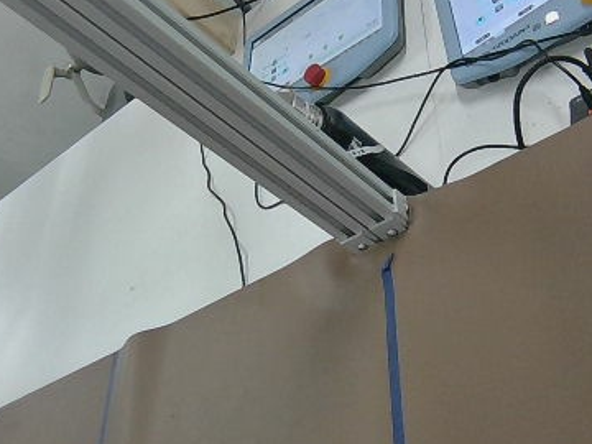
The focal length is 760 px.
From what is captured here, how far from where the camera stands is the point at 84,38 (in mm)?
503

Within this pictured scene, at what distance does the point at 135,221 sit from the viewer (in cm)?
127.3

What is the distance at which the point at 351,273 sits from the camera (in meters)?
0.691

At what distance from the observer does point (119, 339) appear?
1129mm

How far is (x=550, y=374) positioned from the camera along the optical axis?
1.667 feet

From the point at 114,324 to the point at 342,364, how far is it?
602 mm

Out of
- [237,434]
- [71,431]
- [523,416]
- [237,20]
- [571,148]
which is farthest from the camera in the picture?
[237,20]

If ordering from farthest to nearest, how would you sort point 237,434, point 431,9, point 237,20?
point 237,20
point 431,9
point 237,434

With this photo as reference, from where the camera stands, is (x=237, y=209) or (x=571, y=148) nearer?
(x=571, y=148)

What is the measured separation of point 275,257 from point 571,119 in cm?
40.7

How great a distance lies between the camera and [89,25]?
496mm

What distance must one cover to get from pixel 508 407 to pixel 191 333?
0.398 meters

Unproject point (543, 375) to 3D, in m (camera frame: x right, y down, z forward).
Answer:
(0.168, 0.105, 0.511)

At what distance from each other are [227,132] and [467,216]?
0.691ft

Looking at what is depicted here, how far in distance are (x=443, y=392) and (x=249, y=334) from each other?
247 mm

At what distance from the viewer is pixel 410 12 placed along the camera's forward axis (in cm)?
100.7

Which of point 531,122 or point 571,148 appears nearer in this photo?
point 571,148

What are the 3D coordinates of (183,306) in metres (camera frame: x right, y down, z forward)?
(-0.155, 0.117, 1.050)

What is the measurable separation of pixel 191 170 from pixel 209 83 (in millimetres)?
696

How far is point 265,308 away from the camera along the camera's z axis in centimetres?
75.4

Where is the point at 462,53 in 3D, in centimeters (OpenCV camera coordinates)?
(18.7, -18.9, 84.8)

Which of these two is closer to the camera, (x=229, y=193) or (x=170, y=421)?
(x=170, y=421)

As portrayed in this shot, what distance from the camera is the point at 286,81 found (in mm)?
1090
